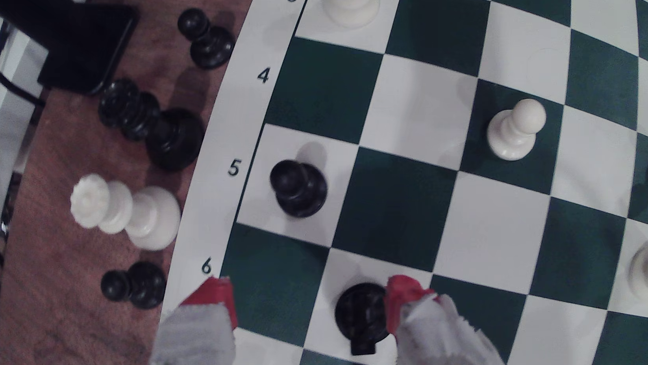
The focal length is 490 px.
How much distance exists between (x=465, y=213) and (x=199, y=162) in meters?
0.10

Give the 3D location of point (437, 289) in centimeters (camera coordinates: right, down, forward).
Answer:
(3.9, 3.7, 16.3)

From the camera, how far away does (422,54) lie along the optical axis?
178mm

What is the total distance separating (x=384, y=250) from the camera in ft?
0.55

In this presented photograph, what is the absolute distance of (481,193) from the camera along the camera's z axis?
167mm

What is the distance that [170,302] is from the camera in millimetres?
175

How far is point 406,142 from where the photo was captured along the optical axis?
17.3 cm

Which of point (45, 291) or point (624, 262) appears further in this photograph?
point (45, 291)

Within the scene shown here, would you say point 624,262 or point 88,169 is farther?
point 88,169

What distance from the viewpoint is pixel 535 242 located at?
161mm

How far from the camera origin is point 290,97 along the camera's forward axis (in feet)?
0.60

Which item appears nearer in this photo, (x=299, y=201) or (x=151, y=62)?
(x=299, y=201)

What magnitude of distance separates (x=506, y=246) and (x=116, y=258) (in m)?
0.15

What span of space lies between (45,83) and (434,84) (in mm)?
181

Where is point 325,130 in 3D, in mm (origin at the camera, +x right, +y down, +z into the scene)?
(0, -19, 178)

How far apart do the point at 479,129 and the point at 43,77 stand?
0.20 meters

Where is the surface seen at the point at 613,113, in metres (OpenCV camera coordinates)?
(0.117, -0.029, 0.164)

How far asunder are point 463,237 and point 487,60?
69 millimetres

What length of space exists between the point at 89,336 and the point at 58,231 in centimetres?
5.0

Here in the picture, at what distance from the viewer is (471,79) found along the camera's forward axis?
0.17 m

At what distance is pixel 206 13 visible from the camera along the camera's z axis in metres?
0.20
